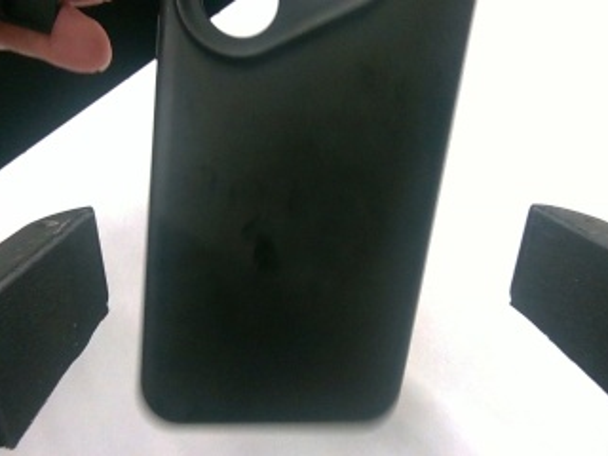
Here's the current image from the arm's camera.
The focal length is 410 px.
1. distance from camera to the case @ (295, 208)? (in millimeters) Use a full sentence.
The distance from the camera to the case @ (295, 208) is 104 mm.
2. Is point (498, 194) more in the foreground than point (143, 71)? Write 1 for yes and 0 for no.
1
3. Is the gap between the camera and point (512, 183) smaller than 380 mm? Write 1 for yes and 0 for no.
1
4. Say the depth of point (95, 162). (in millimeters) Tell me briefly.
Measured from the camera, point (95, 162) is 343 mm away.
